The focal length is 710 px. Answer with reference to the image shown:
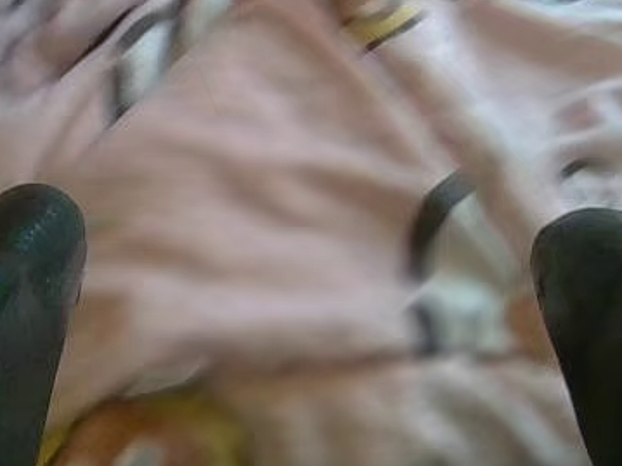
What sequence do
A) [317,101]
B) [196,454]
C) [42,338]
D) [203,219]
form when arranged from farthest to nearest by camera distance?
1. [317,101]
2. [203,219]
3. [196,454]
4. [42,338]

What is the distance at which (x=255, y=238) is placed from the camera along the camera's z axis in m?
0.243

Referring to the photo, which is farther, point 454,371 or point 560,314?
point 454,371

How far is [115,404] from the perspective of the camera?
0.212 metres

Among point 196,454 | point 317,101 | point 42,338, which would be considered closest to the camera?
point 42,338

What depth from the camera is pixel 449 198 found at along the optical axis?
0.868 feet

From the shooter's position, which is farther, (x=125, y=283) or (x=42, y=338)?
(x=125, y=283)

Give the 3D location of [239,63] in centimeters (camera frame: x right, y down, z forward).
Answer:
(-3.1, -7.4, 29.9)

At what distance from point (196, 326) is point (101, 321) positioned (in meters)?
0.031

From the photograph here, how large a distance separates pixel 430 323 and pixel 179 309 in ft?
0.280

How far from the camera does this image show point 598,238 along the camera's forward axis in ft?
0.297

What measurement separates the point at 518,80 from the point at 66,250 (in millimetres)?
313

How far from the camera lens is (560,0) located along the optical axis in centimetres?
42.6

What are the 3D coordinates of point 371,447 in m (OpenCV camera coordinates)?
(0.018, 0.067, 0.223)

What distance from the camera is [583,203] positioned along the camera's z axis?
1.018 feet

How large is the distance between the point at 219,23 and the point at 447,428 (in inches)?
8.19

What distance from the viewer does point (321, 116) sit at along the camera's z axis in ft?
0.912

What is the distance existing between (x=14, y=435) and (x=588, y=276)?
7.0 centimetres

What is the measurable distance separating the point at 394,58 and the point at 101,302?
161 millimetres

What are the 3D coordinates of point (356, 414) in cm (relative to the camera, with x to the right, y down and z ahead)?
(1.4, 5.7, 22.5)

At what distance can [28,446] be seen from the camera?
0.079 m

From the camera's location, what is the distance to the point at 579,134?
0.333m

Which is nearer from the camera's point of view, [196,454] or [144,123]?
[196,454]
